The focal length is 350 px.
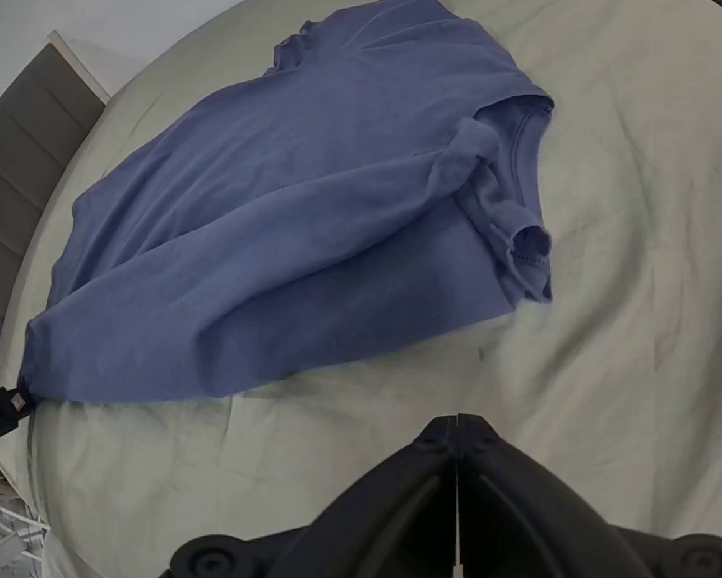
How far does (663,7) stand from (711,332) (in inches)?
15.05

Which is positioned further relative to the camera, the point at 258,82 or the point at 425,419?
the point at 258,82

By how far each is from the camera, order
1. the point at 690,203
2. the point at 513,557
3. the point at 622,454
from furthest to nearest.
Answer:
the point at 690,203
the point at 622,454
the point at 513,557

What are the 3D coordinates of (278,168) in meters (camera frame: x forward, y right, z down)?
(0.259, -0.066, -0.090)

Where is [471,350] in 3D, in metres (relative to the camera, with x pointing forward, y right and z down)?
(0.156, 0.050, 0.029)

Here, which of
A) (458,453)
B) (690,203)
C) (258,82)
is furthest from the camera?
(258,82)

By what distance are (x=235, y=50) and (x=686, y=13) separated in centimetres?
64.9

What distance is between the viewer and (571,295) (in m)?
0.14

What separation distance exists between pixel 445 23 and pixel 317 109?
145 mm

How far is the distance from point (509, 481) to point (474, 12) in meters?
0.41

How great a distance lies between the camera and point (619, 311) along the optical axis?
0.433 feet

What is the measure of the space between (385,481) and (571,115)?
9.24 inches

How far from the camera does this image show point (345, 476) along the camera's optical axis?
0.16 metres

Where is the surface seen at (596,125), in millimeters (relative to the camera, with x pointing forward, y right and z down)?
(174, 145, -107)

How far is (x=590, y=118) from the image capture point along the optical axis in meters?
0.18

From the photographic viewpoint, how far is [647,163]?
15.1 cm

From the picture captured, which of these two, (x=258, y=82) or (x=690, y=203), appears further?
(x=258, y=82)

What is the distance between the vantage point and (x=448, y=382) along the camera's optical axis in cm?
15.5

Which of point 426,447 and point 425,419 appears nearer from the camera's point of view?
point 426,447

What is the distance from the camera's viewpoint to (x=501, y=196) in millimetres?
167

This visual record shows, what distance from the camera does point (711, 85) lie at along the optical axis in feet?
0.48

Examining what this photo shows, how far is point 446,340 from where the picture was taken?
6.44 inches

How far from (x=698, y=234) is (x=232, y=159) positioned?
34.7cm
